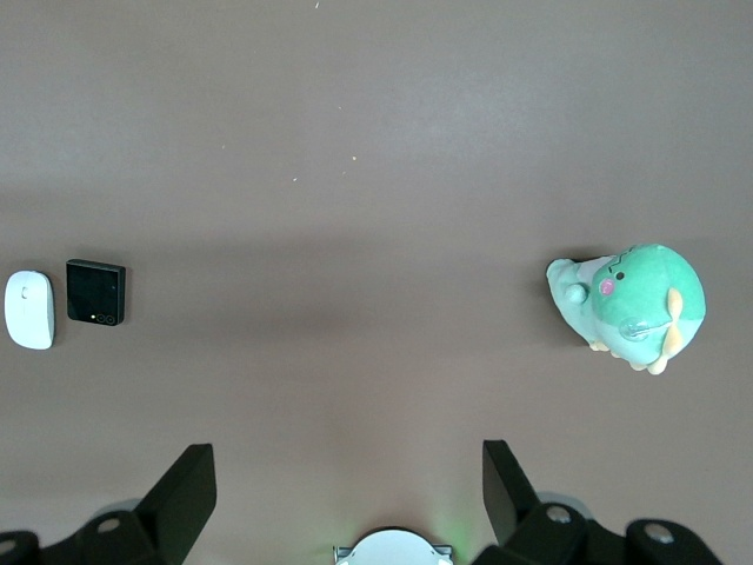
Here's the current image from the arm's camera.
Measure the width of the mint-green plush toy from the image. (in m) Roughly is fine. Tell me briefly.

Around 0.16 meters across.

Of the white mouse and the mint-green plush toy, which lies nearer to the camera? Tell me briefly.

Closer: the mint-green plush toy

What is the true 3D distance from the white mouse at (30, 308) to the mint-green plush toy at (633, 303)? (in m) Roughly is fine. Tell me briefly.

About 0.74 meters.

